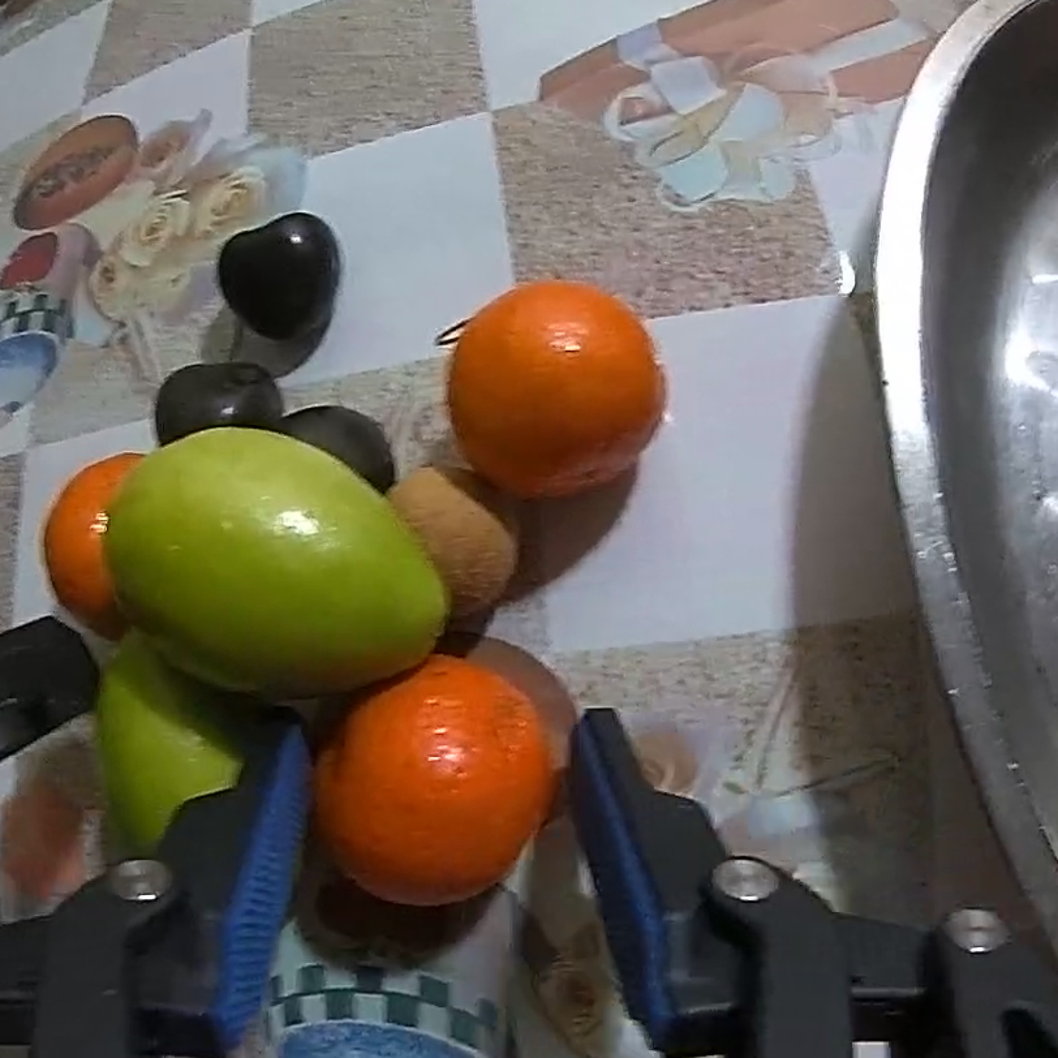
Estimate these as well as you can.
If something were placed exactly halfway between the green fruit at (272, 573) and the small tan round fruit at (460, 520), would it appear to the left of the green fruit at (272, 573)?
no
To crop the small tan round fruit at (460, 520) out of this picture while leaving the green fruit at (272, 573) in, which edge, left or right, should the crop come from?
right
